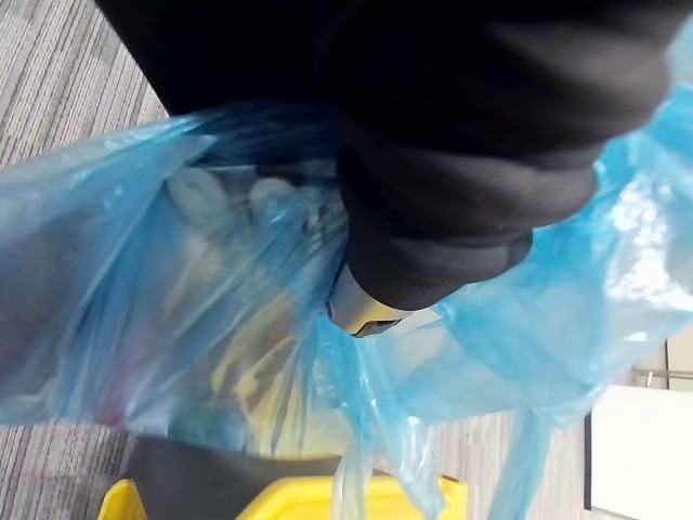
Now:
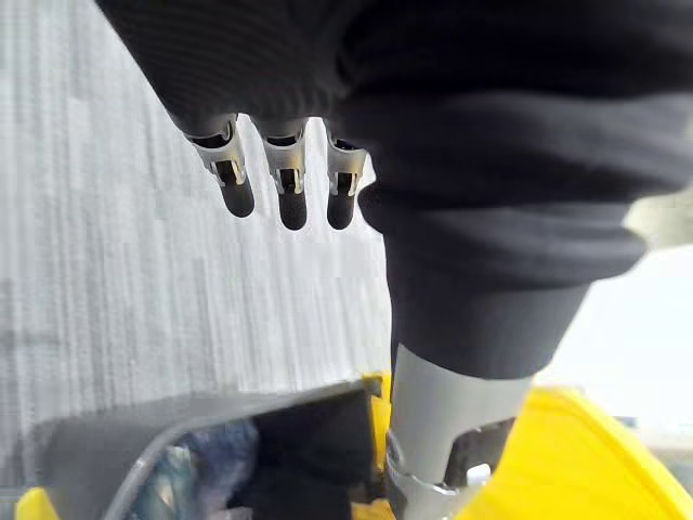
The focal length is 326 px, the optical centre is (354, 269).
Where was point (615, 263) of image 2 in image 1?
moved
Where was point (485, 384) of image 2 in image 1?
moved
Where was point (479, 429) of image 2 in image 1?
moved
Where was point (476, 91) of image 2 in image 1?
on the gripper
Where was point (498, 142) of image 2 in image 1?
on the gripper
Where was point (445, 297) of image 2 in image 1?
on the gripper
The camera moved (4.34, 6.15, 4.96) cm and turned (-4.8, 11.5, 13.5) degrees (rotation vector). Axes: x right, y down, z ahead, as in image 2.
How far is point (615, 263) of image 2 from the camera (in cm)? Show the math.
Match in image 1: it moved, so can't triangulate
Depth by eye ≈ 4.2 cm
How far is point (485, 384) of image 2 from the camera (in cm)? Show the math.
Match in image 1: it moved, so can't triangulate
Depth by eye ≈ 5.4 cm
